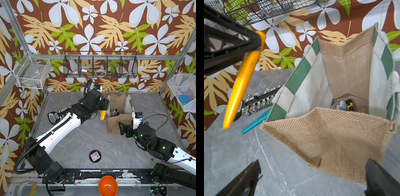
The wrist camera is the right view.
What's the remaining forward stroke to the yellow knife near (242, 83), in millimeters?
90

Which side of the fingers is the yellow knife near (242, 83) on, and how far over, in millimeters? Positive means right.
-95

